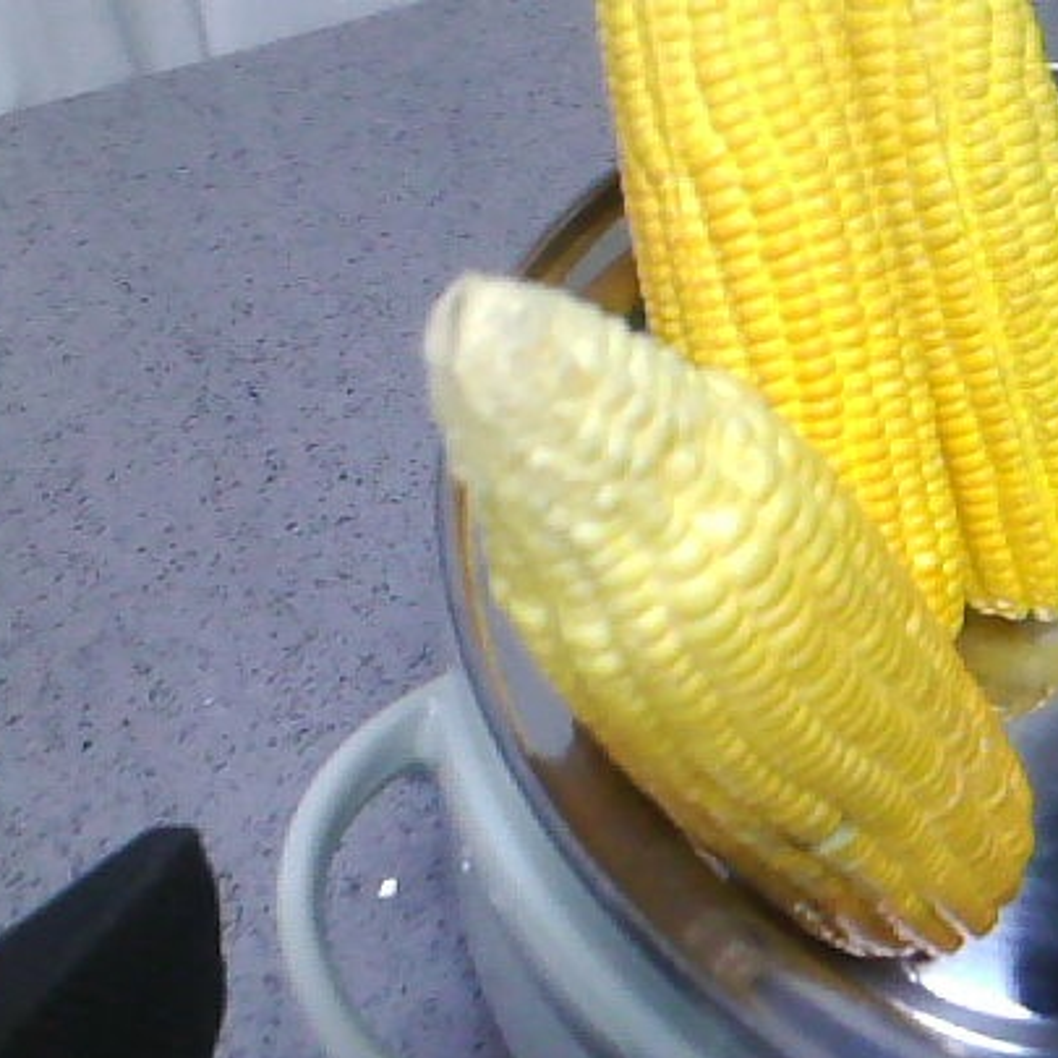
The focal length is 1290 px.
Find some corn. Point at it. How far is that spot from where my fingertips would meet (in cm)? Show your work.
Where the fingertips would meet: at (646, 896), depth ≈ 12.0 cm
Corn: at (717, 607), depth ≈ 14.0 cm
Forward = object depth − fingertip depth = 14.0 − 12.0 = 2.0 cm
Right of the fingertips ≈ 0.8 cm
Down from the fingertips ≈ -2.6 cm
Distance = √(forward² + right² + down²) = √(2.0² + 0.8² + (-2.6)²) = 3.4 cm
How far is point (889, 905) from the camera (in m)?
0.202
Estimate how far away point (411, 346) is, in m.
0.433
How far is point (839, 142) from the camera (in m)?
0.227
